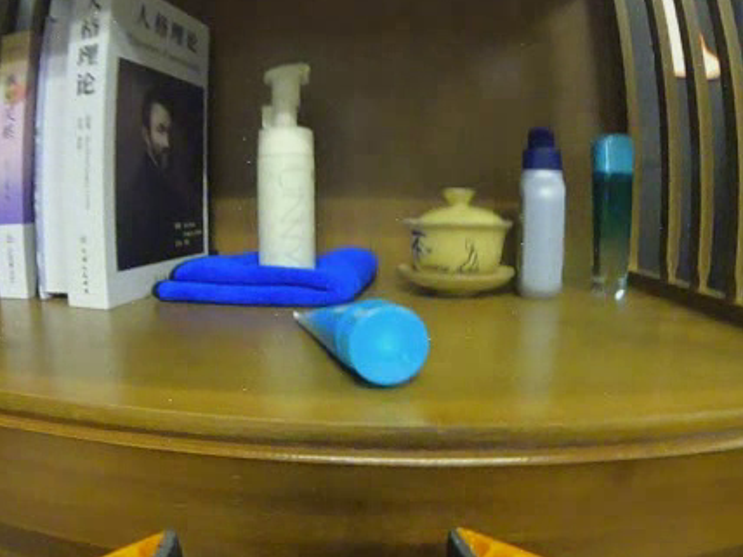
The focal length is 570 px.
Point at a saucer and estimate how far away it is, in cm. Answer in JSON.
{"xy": [441, 281], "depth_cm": 39.1}
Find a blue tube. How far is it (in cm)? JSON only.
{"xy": [372, 334], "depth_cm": 20.8}
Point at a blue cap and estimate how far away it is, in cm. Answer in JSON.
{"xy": [611, 151], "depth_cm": 38.5}
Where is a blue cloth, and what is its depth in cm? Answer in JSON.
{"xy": [224, 281], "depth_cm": 38.3}
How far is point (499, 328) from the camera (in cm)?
29.7
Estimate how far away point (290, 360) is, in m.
0.245
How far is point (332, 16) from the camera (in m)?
0.474
